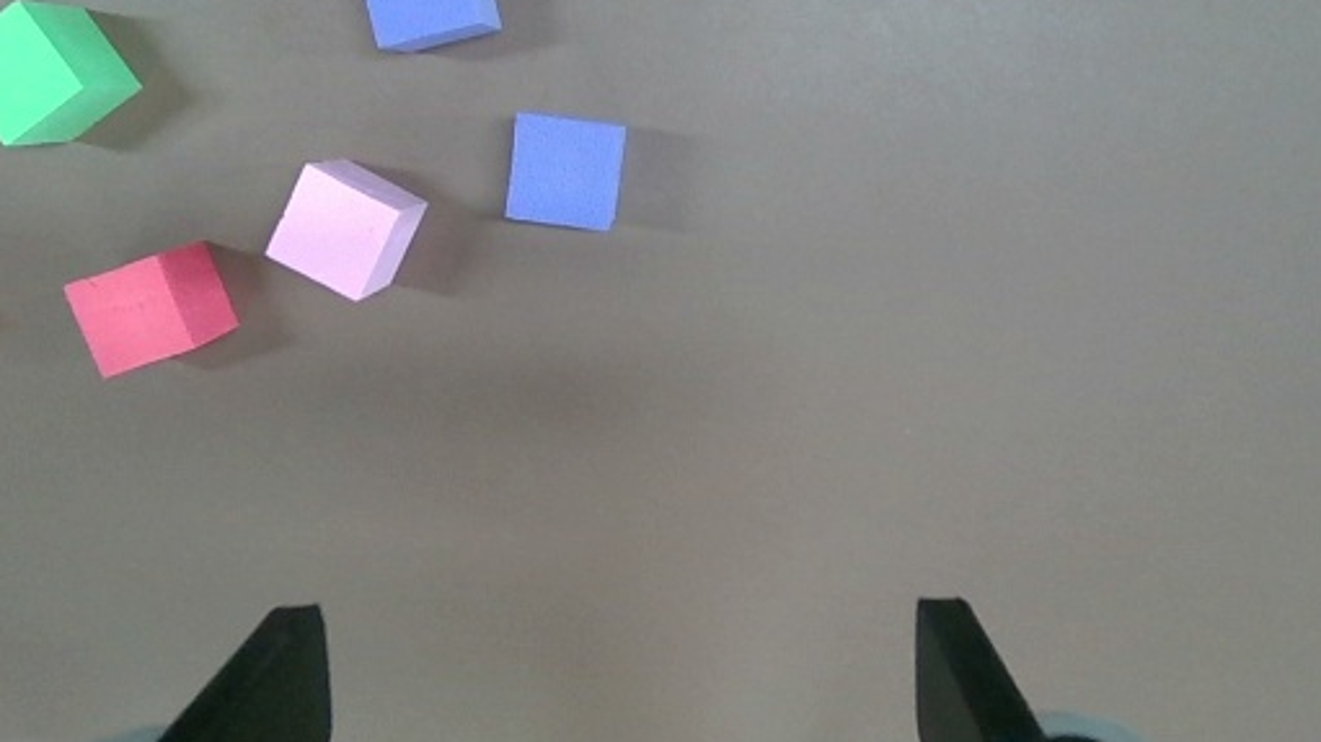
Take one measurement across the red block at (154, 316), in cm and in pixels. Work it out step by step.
Actual size ~ 6.1 cm
Edge pixels: (135, 261), (169, 359)
Size in the image = sqrt((169 - 135)**2 + (359 - 261)**2) = 104 px
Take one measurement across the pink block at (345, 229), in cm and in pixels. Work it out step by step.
Actual size ~ 7.2 cm
Edge pixels: (319, 283), (373, 174)
Size in the image = sqrt((373 - 319)**2 + (283 - 174)**2) = 122 px
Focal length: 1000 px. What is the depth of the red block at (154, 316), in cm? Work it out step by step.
Distance = focal length * actual size / size in the image = 1000 * 6.1 / 104 = 58.7 cm
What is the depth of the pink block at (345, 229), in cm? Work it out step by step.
Distance = focal length * actual size / size in the image = 1000 * 7.2 / 122 = 59.0 cm
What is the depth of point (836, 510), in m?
0.66
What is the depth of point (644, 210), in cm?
63.2
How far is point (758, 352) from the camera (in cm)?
64.4
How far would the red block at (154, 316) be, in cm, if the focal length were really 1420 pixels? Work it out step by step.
Distance = focal length * actual size / size in the image = 1420 * 6.1 / 104 = 83.3 cm
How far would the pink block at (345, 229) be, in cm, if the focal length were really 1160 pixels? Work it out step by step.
Distance = focal length * actual size / size in the image = 1160 * 7.2 / 122 = 68.5 cm
